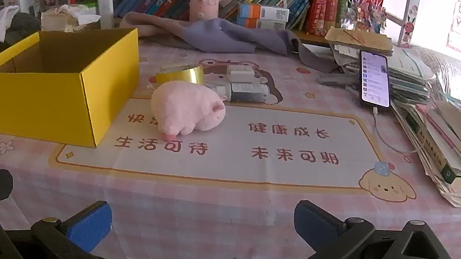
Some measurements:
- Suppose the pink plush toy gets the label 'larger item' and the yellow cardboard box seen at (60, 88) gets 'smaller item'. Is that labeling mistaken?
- Yes.
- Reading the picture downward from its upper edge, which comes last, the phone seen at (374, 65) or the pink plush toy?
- The pink plush toy.
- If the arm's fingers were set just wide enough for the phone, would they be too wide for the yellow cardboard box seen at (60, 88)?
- No.
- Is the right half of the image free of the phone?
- No.
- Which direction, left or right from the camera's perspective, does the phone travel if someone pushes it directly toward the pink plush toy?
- Left.
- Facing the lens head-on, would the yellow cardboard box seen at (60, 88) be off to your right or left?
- Right.
